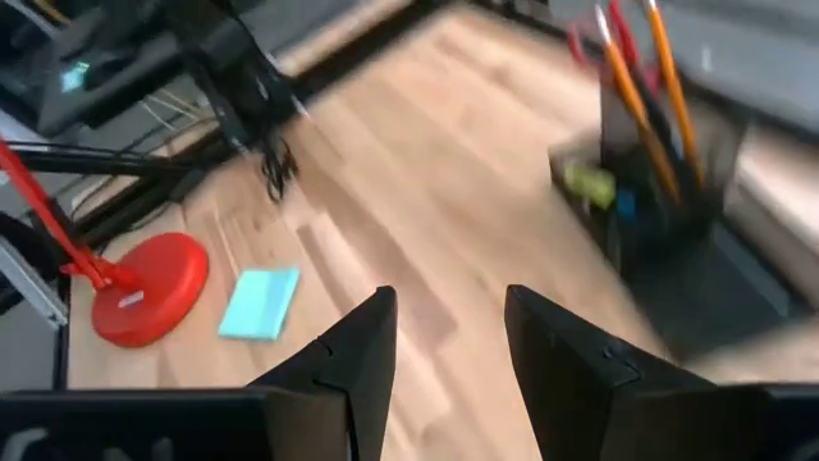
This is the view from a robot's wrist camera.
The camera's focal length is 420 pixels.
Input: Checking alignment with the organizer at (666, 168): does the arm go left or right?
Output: Right
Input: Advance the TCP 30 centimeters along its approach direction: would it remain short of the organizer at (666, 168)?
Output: No
